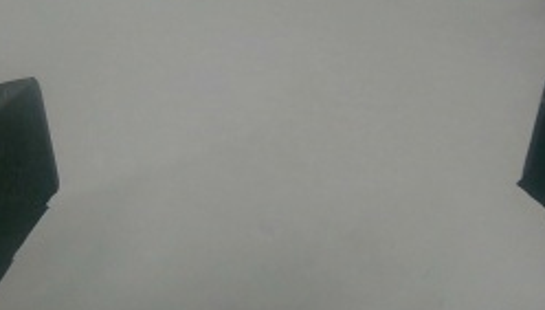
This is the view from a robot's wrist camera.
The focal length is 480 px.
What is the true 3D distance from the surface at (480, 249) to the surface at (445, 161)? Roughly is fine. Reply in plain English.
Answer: roughly 41 millimeters
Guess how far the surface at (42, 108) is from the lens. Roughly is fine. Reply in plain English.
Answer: Maybe 82 millimeters.
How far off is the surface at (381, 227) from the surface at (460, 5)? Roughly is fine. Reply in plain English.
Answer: Close to 202 millimeters.
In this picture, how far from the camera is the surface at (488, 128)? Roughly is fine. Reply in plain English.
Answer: The surface at (488, 128) sits about 219 millimeters away.
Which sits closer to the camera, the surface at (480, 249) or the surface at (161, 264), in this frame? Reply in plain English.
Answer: The surface at (161, 264) is the nearer one.
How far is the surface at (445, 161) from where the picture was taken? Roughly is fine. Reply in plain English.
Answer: Estimated at 197 millimeters.
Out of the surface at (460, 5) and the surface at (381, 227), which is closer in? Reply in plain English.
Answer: The surface at (381, 227) is nearer the lens.
